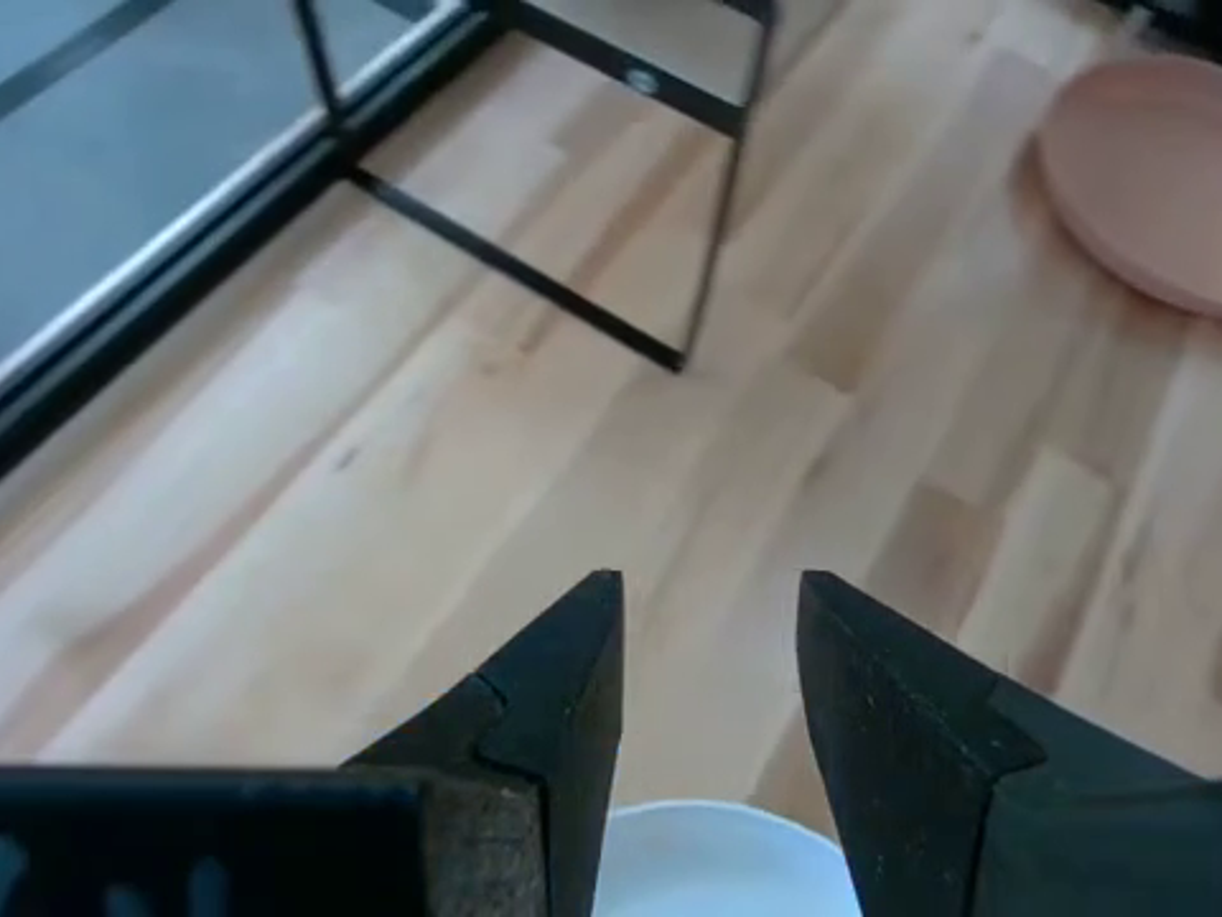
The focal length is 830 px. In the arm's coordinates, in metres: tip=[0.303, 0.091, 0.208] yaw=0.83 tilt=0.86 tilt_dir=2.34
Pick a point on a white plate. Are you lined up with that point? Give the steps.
White plate: pixel (701, 857)
Where the gripper would land if lowered straight down: (631, 807)
Error right in the picture: about 0.025 m
Error up in the picture: about -0.017 m
Picture right, in the arm's axes = (cos(yaw), sin(yaw)) = (cos(0.83), sin(0.83)) = (0.675, 0.738)
Picture up, in the arm's axes = (-sin(yaw), cos(yaw)) = (-0.738, 0.675)
Move = error right * picture right + error up * picture up = 0.025 * (0.675, 0.738) + (-0.017) * (-0.738, 0.675) = (0.029, 0.007) m
Goal = tip + move = (0.303, 0.091) + (0.029, 0.007) = (0.332, 0.098) m
Distance to move = sqrt(0.029^2 + 0.007^2) = 0.030 m
Lined up (within 0.02 m)? 0.030 >= 0.02, so no
